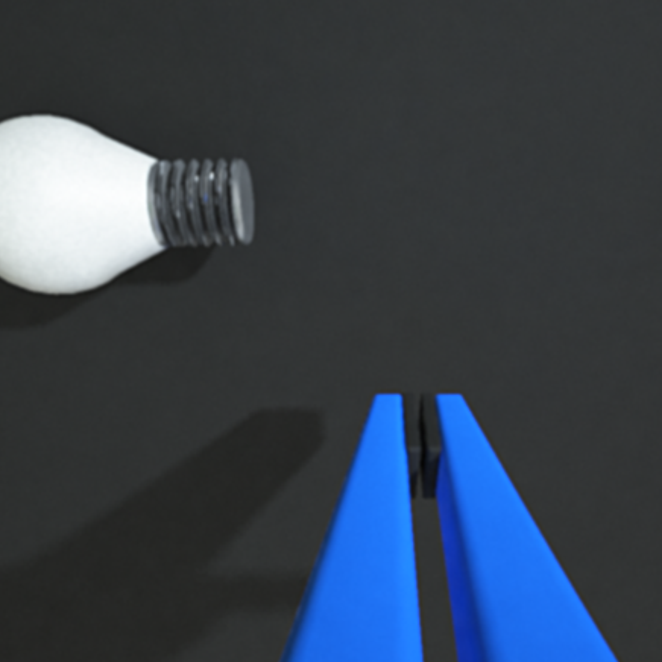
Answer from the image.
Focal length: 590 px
With 1 cm more along my pointing direction, would I still be short of pixel (263, 574)?
1: Yes 2: No
Answer: 1
How distant is the bulb from the gripper fingertips?
1: 14.0 cm 2: 6.4 cm
Answer: 2
how far left or right do the fingers have to go to be in line with pixel (252, 533)
1: 4.2 cm to the left 2: 4.2 cm to the right
Answer: 1
In the direction the gripper is pointing, how far off is pixel (252, 533)?
1: 1.3 cm 2: 0.6 cm 3: 2.6 cm
Answer: 3
You're trying to reach pixel (263, 574). Move left or right?
1: right 2: left
Answer: 2
